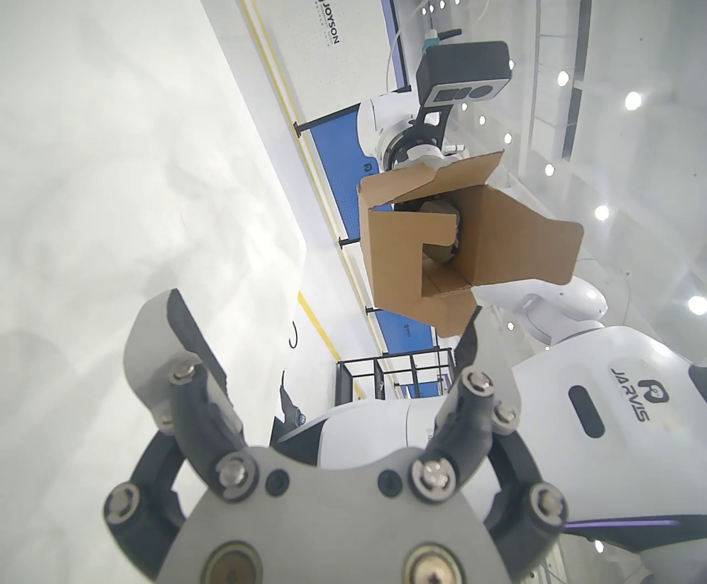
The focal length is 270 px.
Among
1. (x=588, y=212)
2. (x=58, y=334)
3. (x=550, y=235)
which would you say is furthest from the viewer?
(x=588, y=212)

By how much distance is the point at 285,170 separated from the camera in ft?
7.483

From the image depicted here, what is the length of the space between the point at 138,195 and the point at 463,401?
322 millimetres

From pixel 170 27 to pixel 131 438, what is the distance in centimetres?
49.4

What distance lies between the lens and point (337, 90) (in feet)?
8.044

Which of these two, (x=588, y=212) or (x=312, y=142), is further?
(x=588, y=212)

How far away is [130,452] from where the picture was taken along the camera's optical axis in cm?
20.5

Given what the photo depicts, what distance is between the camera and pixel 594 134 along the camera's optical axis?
3.023 m

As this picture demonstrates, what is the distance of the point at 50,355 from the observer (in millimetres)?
165

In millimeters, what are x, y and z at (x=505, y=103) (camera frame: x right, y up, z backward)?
(2974, 3430, -4433)

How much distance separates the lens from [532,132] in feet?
13.372

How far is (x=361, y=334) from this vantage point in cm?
398.8

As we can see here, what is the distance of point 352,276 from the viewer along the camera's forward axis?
407.4cm

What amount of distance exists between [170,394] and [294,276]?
1.823 feet

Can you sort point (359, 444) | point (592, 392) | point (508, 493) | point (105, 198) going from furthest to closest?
point (359, 444) → point (592, 392) → point (105, 198) → point (508, 493)

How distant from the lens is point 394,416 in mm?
507

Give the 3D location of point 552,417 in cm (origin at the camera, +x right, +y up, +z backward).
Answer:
(29.8, -16.8, -35.0)

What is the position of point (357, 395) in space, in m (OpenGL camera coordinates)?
(0.225, -1.108, -2.985)

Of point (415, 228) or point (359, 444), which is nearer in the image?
point (415, 228)

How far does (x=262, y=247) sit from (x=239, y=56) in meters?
2.175

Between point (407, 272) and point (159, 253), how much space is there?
0.250 meters

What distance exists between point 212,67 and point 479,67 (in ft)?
1.416

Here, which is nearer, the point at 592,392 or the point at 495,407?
the point at 495,407
